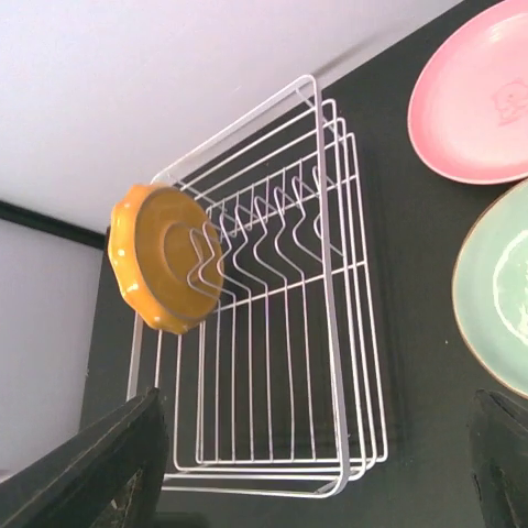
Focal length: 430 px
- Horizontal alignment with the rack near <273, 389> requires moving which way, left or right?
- left
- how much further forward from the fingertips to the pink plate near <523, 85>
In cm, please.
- 38.4 centimeters
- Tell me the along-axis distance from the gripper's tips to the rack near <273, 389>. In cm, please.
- 32.8 centimeters
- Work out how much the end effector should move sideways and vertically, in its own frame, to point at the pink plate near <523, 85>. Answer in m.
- right 0.203 meters and up 0.048 meters
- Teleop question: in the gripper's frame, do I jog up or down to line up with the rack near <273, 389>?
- down
